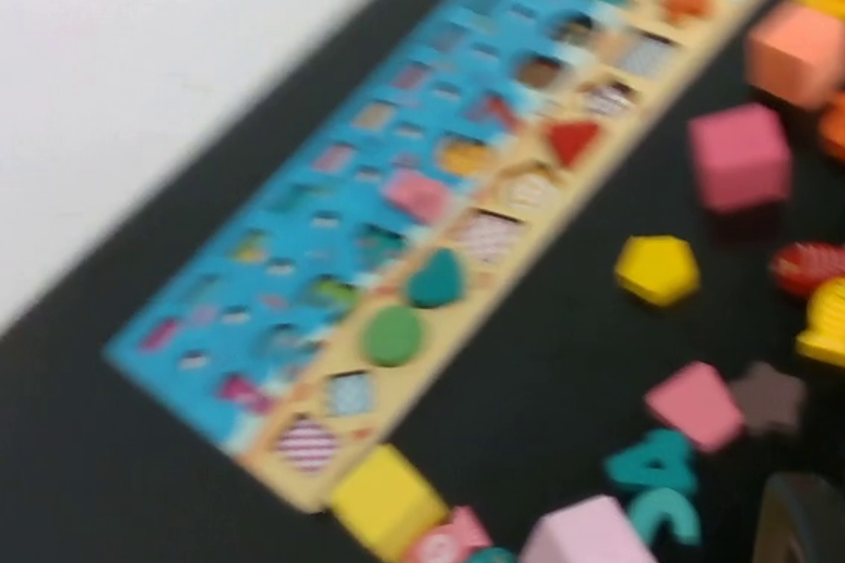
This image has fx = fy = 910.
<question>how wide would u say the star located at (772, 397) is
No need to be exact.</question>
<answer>around 0.03 m</answer>
